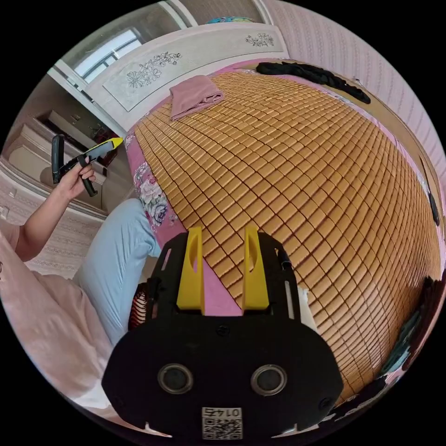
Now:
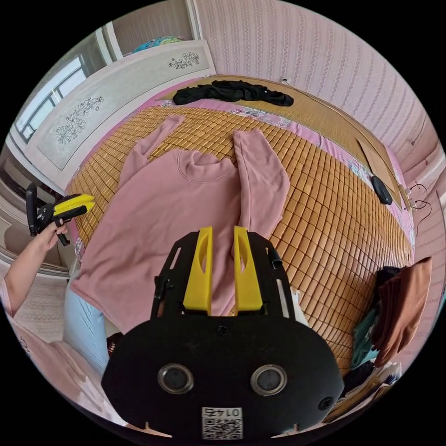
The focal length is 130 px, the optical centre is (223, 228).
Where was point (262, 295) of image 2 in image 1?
on the gripper
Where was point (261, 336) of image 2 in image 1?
on the gripper
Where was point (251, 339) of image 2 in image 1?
on the gripper
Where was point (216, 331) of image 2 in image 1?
on the gripper
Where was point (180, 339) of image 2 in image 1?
on the gripper
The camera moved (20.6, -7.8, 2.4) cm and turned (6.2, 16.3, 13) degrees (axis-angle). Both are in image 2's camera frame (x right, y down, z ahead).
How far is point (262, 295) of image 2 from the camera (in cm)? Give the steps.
In image 1: it moves with the camera, so can't triangulate
Depth ≈ 6.2 cm
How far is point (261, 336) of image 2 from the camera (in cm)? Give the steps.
In image 1: it moves with the camera, so can't triangulate
Depth ≈ 4.1 cm
